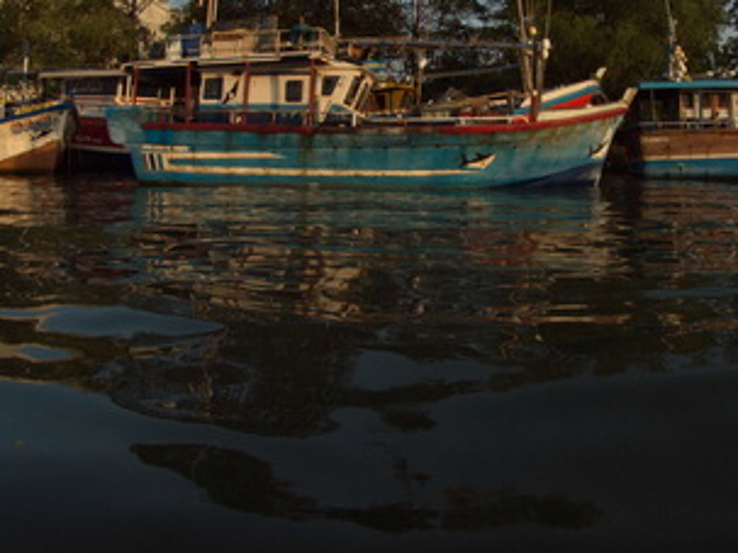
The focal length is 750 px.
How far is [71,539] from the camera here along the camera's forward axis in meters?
2.09

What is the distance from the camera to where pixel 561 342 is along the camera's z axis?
3.66m

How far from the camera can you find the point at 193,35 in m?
20.2

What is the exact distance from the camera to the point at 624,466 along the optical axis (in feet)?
7.46

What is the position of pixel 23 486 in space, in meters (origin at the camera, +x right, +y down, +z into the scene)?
(-0.95, 0.57, 2.42)

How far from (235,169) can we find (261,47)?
3.54 m

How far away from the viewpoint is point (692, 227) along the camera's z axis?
8.49 meters

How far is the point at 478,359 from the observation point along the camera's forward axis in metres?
3.45

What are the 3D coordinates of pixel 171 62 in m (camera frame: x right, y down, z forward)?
(-4.98, -5.64, 20.18)

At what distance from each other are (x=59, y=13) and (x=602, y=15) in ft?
80.1

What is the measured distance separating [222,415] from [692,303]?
2.90 meters

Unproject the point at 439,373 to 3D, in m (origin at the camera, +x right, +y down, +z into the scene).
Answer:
(0.32, 0.41, 3.28)

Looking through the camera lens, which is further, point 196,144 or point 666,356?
point 196,144

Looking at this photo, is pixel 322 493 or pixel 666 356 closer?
pixel 322 493

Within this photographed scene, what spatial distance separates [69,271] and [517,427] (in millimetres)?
4496

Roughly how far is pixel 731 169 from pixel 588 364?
19.7 meters

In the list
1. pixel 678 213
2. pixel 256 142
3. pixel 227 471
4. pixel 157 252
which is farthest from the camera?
pixel 256 142

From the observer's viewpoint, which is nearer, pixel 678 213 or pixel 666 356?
pixel 666 356

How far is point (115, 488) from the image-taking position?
2.36 meters

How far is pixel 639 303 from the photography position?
4.45 meters

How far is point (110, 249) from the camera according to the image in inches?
292

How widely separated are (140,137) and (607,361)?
16.7 metres

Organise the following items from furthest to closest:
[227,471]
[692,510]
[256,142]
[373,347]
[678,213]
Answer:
[256,142], [678,213], [373,347], [227,471], [692,510]
